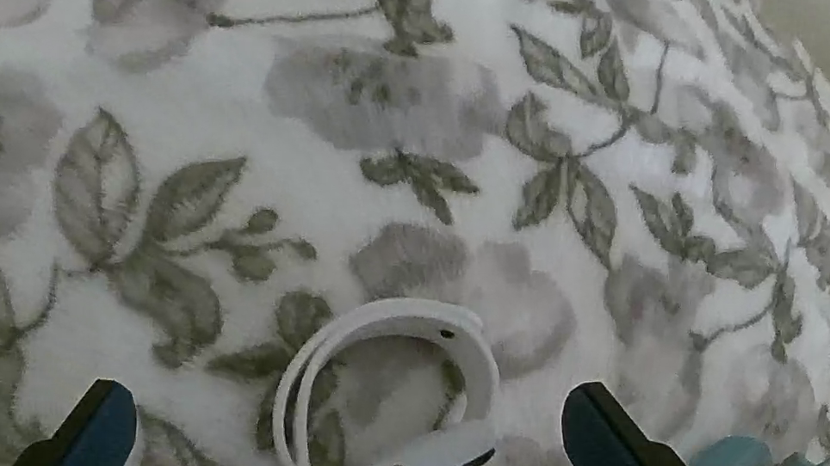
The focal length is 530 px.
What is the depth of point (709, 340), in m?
0.162
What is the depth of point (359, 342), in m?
0.139
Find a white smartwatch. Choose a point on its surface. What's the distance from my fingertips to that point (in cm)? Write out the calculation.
Where the fingertips would meet: at (344, 375), depth ≈ 13.1 cm
White smartwatch: at (450, 452), depth ≈ 10.5 cm
Ahead = object depth - fingertip depth = 10.5 - 13.1 = -2.6 cm
Right of the fingertips ≈ 2.3 cm
Down from the fingertips ≈ 1.1 cm
Total distance = √(ahead² + right² + down²) = √((-2.6)² + 2.3² + 1.1²) = 3.6 cm
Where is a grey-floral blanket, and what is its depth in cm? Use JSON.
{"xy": [139, 49], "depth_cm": 15.2}
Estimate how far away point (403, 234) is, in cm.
15.1
